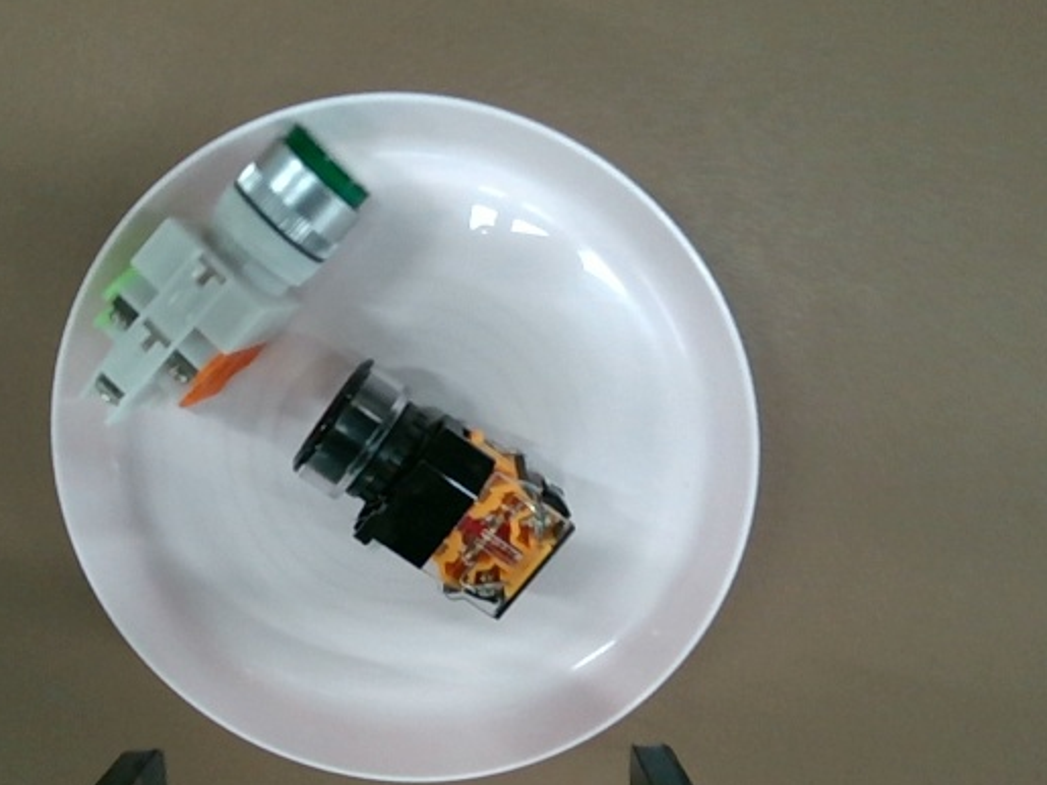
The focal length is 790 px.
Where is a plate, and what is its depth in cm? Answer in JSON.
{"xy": [629, 369], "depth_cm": 20.7}
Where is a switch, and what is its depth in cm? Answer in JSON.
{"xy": [210, 271], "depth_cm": 17.7}
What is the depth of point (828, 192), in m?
0.195
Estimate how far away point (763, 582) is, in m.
0.224
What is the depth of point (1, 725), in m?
0.257
